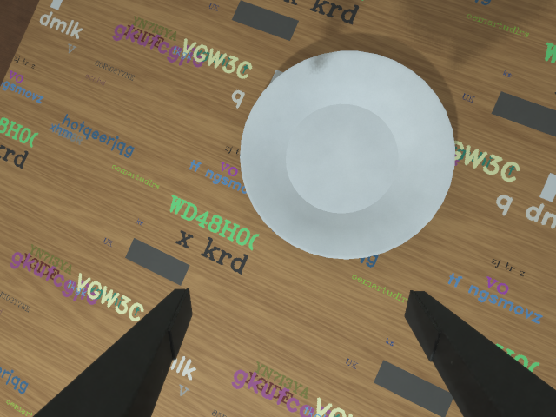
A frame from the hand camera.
To line up with the plate at <347, 155>, the gripper must shift right.
Measured from the fingertips, the spot at pixel <78, 105> is 30.6 centimetres away.
Weighing the spot at pixel <131, 199> against the spot at pixel <411, 154>, the one closer to the hand is the spot at pixel <411, 154>.
The depth at the plate at <347, 155> is 25.4 centimetres.
In the eye-in-hand camera, the up/down gap between the gripper's aim and the plate at <347, 155> is 2.4 centimetres up.
